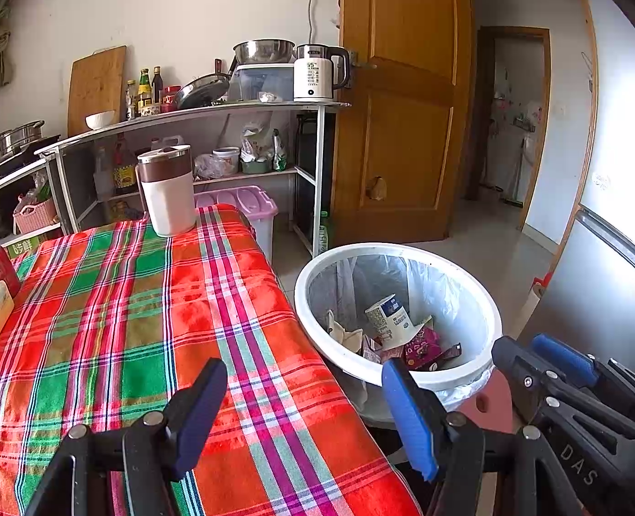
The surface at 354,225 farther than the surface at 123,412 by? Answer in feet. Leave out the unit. 4.0
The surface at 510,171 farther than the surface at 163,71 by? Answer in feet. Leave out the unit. 5.7
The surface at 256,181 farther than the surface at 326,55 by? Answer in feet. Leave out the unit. 1.7
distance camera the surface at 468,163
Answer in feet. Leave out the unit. 7.9
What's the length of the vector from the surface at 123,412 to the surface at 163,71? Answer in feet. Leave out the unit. 4.6
